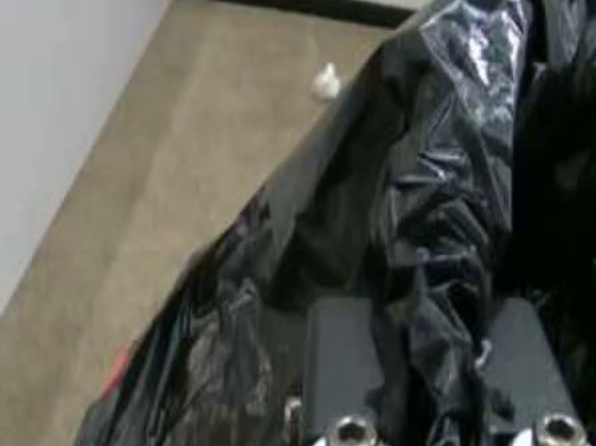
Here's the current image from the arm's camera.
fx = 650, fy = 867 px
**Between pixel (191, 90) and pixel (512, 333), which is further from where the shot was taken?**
Pixel (191, 90)

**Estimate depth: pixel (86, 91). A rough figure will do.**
1198 mm

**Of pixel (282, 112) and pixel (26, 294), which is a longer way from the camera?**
Pixel (282, 112)

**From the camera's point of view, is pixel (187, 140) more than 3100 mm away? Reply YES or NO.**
NO

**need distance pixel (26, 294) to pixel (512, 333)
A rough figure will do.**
959 mm

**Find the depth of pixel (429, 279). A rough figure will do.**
114 mm

